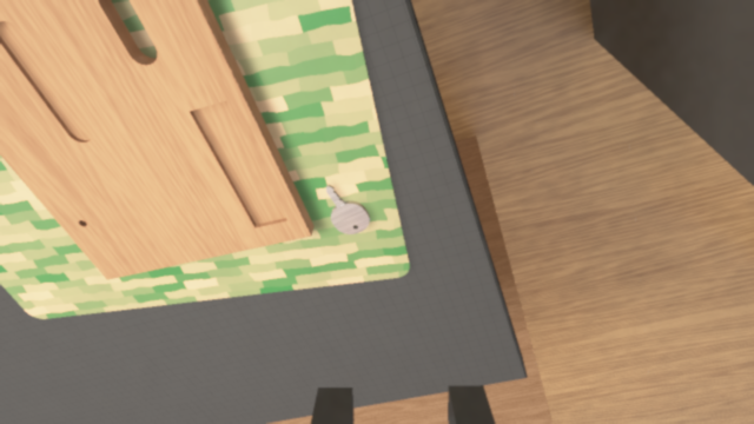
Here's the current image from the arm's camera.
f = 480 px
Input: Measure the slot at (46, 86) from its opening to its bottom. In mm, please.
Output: 4
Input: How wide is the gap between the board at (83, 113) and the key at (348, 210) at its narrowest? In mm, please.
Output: 16
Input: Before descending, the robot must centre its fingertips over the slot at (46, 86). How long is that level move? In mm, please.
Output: 229
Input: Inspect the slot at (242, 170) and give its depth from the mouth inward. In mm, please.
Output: 4
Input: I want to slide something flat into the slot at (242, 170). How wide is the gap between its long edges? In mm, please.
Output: 27
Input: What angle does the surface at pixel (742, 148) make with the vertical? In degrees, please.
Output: 0
